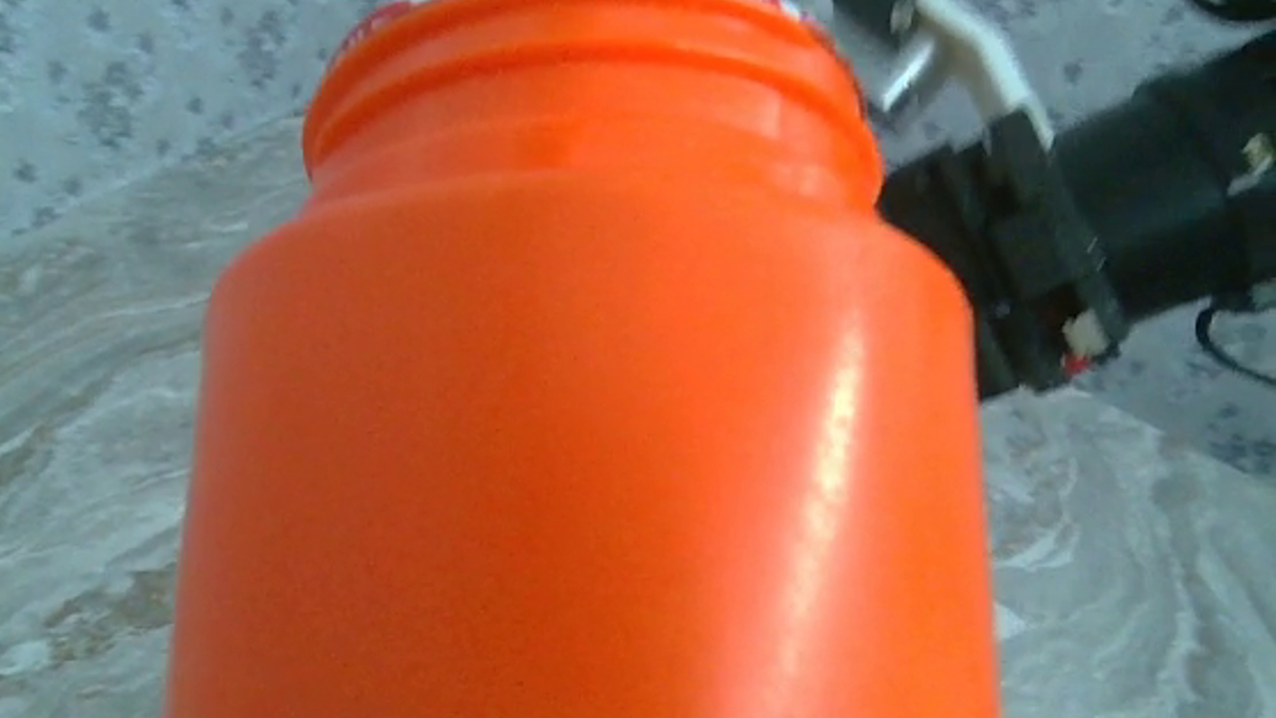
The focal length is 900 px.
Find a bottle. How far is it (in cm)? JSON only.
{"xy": [588, 535], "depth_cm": 4.8}
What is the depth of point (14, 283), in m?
0.430
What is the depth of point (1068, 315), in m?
0.211
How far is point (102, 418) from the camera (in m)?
0.387
